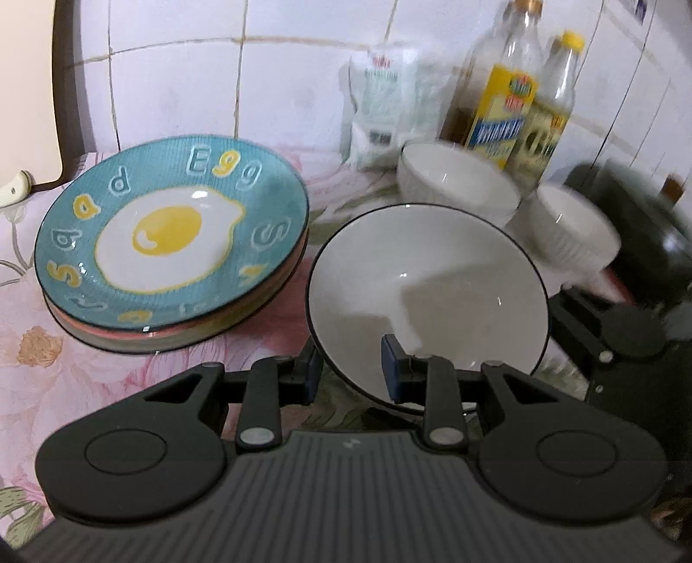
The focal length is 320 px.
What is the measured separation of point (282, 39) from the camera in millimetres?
264

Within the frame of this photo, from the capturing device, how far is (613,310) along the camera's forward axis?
13.9cm

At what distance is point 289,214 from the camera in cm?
20.6

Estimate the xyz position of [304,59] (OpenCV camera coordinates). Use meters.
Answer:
(-0.047, -0.221, 0.286)

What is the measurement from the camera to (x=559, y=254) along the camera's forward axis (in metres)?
0.278

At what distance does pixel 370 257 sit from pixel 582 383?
0.201 metres

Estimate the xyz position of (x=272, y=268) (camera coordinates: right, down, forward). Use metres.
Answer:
(-0.039, -0.001, 0.163)

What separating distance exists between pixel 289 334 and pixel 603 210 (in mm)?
458

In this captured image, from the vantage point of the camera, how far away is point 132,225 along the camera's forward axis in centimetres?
19.6

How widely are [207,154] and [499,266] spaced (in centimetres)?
24.4

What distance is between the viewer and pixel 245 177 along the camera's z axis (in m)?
0.245

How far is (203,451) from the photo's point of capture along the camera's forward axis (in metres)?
0.051

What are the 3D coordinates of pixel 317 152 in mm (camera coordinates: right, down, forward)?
(-37, -139, 366)

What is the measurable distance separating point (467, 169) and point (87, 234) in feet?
1.146

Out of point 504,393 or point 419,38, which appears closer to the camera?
point 504,393

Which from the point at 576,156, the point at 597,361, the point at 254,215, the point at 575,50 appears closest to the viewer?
the point at 597,361

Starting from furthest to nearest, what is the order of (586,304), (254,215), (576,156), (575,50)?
1. (576,156)
2. (575,50)
3. (254,215)
4. (586,304)

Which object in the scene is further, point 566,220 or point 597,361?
point 566,220

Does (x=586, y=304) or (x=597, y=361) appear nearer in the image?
(x=597, y=361)

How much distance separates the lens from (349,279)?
17.2 cm

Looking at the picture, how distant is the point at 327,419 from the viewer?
157 millimetres

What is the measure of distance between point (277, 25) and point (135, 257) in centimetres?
25.8

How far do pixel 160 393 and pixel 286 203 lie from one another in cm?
16.1
